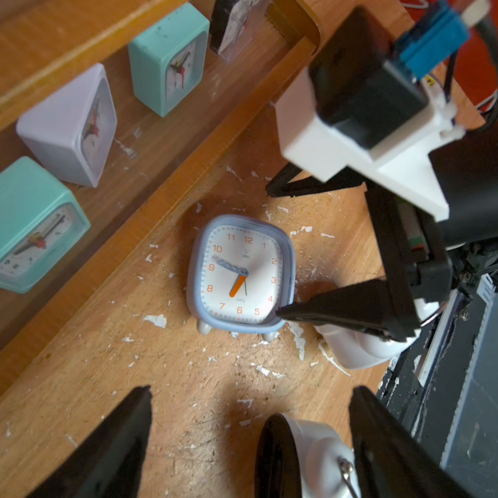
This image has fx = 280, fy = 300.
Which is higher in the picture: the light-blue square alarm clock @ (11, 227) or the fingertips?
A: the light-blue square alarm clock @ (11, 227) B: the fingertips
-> A
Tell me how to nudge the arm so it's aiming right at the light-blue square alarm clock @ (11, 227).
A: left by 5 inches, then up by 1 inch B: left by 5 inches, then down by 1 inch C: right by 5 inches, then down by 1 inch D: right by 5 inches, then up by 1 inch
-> A
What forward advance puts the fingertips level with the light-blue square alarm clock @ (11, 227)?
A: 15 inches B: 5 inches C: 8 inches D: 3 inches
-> D
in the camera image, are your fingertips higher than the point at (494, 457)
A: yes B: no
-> A
